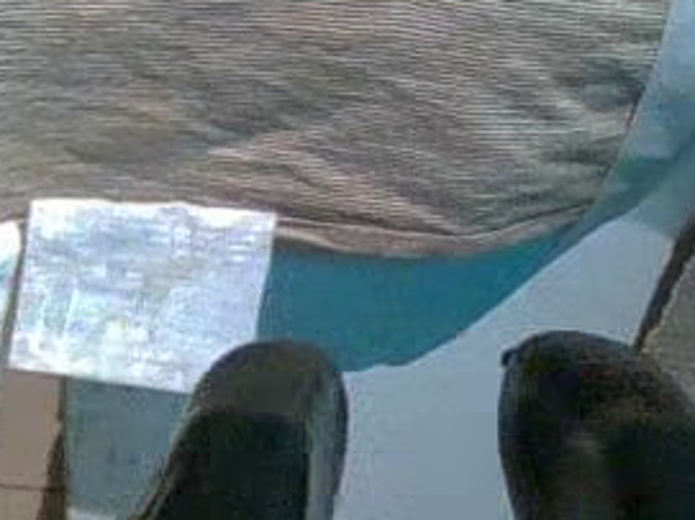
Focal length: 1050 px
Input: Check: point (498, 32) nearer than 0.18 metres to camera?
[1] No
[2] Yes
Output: 1
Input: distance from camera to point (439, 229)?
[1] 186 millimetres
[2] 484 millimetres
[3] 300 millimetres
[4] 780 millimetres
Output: 3
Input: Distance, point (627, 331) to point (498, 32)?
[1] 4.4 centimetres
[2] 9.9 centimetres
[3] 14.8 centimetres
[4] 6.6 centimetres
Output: 3
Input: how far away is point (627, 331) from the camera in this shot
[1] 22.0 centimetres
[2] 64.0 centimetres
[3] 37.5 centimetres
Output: 3
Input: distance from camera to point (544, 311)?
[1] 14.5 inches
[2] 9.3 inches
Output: 1
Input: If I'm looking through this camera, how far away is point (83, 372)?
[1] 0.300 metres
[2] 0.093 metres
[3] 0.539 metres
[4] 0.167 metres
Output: 1
